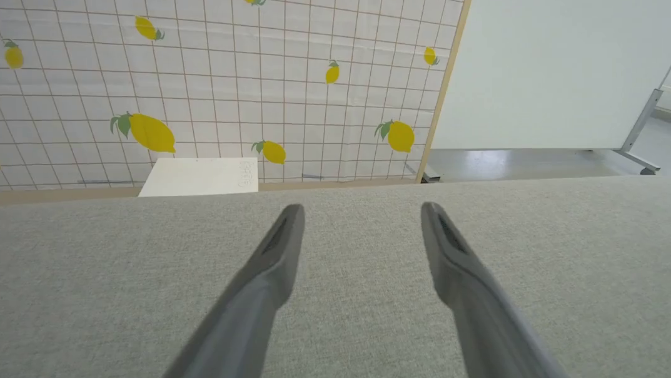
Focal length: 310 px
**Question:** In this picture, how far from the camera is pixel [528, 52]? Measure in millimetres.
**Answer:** 979

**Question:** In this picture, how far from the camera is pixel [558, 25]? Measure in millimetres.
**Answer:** 951

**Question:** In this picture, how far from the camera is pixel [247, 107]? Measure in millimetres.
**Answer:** 702

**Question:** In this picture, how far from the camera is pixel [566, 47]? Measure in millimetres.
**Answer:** 1000

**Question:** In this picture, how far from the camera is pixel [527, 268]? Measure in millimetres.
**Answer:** 210

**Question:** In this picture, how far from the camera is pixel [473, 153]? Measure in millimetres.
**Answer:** 1254

